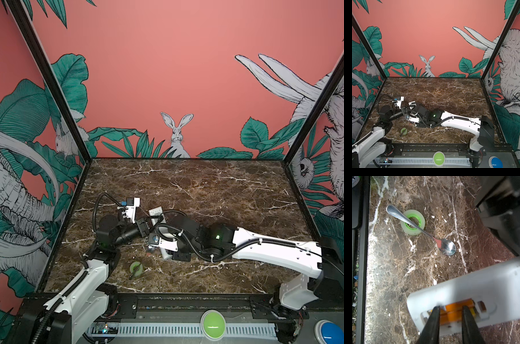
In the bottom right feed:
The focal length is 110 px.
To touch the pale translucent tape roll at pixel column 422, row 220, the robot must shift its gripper 2 inches to the left, 1 inch up and 7 inches forward.
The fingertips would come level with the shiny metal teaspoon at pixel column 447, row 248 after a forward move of 6 inches.
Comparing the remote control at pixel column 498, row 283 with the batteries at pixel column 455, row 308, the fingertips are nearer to the batteries.
